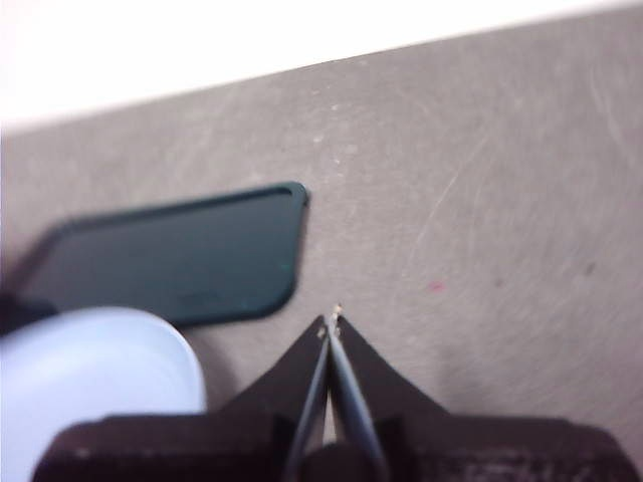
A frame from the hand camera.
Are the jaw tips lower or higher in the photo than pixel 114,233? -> The jaw tips are lower in the photo.
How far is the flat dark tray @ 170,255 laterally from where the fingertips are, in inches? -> Probably 5.1 in to the left.
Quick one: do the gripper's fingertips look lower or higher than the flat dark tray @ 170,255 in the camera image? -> The gripper's fingertips are lower in the camera image.
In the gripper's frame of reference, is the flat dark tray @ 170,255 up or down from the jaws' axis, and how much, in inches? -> Move 2.8 in down.
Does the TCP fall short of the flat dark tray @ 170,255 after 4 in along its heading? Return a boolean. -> True
